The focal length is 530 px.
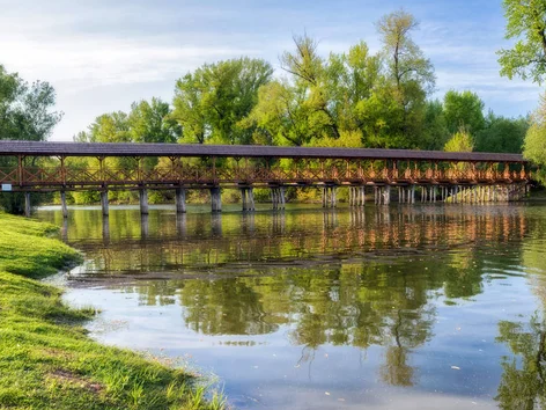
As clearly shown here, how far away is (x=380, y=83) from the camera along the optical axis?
57.5 m

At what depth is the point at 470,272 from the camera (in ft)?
42.9

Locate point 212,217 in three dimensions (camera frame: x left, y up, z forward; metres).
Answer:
(4.38, -0.88, 37.77)

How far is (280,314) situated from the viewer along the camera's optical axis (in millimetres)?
9049

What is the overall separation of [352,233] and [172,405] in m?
19.2

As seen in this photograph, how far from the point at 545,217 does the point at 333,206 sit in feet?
67.6

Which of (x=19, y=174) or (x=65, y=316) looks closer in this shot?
(x=65, y=316)

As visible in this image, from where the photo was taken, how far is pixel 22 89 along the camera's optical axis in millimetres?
45483

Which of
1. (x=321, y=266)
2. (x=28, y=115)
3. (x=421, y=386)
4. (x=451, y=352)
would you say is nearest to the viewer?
(x=421, y=386)

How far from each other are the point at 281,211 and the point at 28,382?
131 feet

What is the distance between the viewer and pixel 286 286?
37.8 ft

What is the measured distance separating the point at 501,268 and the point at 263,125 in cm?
4782

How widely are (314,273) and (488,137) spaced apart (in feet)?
236

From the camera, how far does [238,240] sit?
21478 mm

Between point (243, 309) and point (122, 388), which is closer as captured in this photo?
point (122, 388)

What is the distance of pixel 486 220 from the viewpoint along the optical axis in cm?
2960

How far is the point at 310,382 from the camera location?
605cm

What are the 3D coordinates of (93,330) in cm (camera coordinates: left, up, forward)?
(275, -192, 791)

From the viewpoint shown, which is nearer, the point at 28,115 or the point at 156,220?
the point at 156,220

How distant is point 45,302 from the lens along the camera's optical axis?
8.61 meters

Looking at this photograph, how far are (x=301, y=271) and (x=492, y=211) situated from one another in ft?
95.2

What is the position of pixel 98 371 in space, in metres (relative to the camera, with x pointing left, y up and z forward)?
(1.82, -1.73, 5.40)

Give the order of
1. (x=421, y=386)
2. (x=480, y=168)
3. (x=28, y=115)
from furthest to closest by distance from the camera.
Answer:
(x=480, y=168) > (x=28, y=115) > (x=421, y=386)
